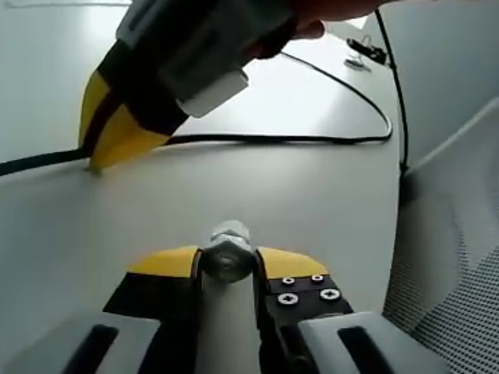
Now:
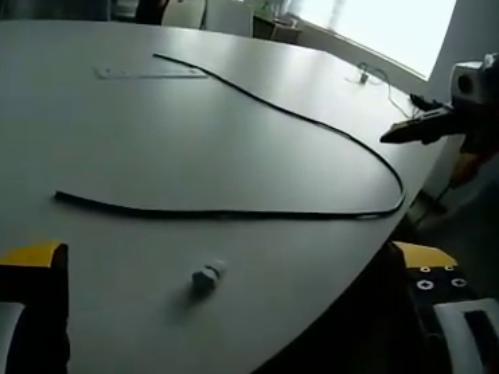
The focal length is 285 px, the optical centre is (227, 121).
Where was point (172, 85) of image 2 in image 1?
[92, 12]
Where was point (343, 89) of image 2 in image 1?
hidden
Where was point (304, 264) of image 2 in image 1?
[329, 206]
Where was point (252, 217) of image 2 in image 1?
[236, 147]
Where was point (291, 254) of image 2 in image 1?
[307, 195]
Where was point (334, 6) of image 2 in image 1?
out of view
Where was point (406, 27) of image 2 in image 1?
out of view
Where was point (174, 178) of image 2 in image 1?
hidden
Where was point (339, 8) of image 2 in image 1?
out of view
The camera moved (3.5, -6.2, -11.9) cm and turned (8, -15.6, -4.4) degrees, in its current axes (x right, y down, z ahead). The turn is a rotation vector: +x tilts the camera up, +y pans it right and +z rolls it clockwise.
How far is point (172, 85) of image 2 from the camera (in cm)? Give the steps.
In image 1: (92, 12)
Lens distortion: too large to triangulate
Depth ≈ 63.6 cm
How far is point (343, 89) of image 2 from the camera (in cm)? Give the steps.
In image 1: hidden, so can't triangulate
Depth ≈ 112.2 cm
